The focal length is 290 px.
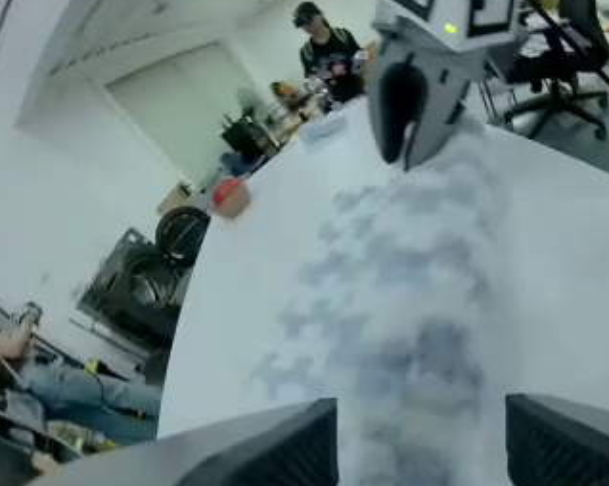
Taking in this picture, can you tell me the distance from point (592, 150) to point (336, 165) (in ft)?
4.473

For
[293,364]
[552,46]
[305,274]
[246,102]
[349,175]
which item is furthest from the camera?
[246,102]

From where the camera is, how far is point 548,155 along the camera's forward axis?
0.198 metres

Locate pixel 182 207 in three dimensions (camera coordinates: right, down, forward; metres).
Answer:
(-0.978, -0.279, 2.441)

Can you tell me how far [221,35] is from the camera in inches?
225.04

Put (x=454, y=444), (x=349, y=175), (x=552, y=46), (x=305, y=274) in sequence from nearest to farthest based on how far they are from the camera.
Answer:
(x=454, y=444) < (x=305, y=274) < (x=349, y=175) < (x=552, y=46)

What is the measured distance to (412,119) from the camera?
0.254 metres

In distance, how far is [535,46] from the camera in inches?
34.28

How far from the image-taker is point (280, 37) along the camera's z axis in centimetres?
608.4

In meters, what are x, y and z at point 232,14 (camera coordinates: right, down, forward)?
(-1.932, -4.866, 5.796)

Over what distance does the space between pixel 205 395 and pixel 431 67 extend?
0.381 metres

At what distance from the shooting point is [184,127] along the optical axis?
4449 millimetres

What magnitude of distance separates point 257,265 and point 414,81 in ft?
1.019

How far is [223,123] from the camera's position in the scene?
510.6 cm

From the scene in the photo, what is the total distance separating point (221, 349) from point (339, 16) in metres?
7.201

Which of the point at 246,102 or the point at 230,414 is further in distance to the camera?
the point at 246,102

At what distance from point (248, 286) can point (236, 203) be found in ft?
1.119

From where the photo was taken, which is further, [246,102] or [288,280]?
[246,102]

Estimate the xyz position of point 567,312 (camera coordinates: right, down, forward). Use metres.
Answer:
(0.143, 0.040, 0.113)

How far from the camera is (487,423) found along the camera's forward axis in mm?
111

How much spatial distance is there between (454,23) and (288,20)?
7.425 meters

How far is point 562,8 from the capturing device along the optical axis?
32.10 inches

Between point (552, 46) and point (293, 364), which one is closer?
point (293, 364)
